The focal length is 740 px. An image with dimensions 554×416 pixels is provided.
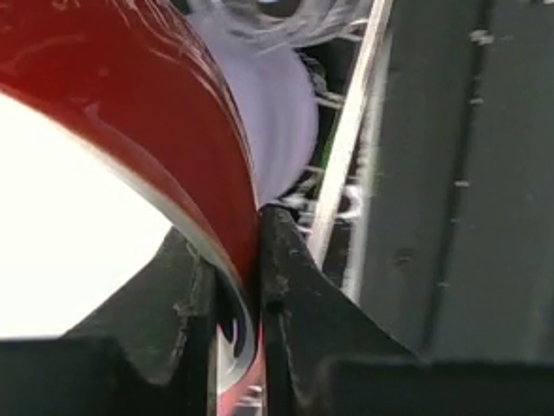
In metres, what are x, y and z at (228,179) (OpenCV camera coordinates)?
(-0.007, -0.005, 0.113)

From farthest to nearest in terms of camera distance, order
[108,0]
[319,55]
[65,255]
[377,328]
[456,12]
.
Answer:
1. [319,55]
2. [456,12]
3. [65,255]
4. [108,0]
5. [377,328]

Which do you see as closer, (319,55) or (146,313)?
(146,313)

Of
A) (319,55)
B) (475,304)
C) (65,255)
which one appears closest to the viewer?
(65,255)

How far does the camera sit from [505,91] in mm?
284

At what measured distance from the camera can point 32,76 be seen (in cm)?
8.8

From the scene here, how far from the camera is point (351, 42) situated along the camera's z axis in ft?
0.983

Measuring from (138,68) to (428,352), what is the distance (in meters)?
0.055

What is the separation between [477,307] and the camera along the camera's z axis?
332mm

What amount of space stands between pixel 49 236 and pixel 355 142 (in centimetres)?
18.1

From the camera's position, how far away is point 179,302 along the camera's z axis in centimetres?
9.2

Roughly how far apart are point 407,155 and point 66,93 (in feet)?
0.791

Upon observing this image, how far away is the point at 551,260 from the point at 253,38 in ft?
0.533

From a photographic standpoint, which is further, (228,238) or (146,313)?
(228,238)

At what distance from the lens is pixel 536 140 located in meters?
0.288

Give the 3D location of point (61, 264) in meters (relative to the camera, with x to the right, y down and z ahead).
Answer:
(-0.048, 0.012, 0.165)

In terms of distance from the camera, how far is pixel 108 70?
0.097 meters

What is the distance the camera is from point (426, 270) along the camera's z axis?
33.6cm

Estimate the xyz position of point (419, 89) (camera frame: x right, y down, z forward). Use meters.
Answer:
(0.058, -0.049, 0.300)

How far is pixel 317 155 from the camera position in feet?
1.079

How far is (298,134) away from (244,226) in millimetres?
213

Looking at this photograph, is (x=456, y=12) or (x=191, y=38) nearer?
(x=191, y=38)
